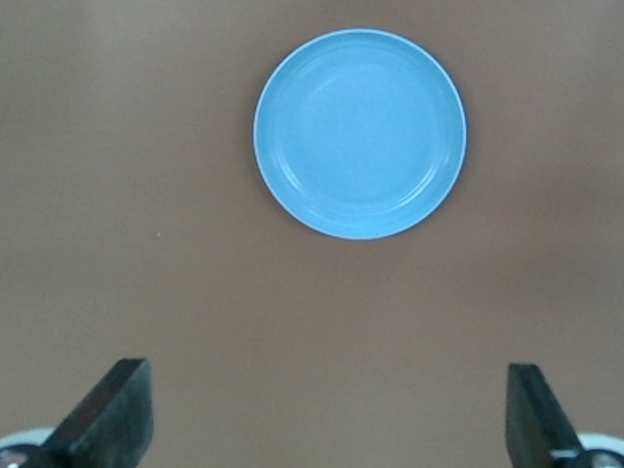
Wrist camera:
The blue plate @ [360, 135] — how much sideways and how much up or down to line up?
=> right by 1 millimeter, then up by 32 millimeters
I need the approach-axis distance from the fingertips to the blue plate @ [360, 135].
=> about 430 millimeters
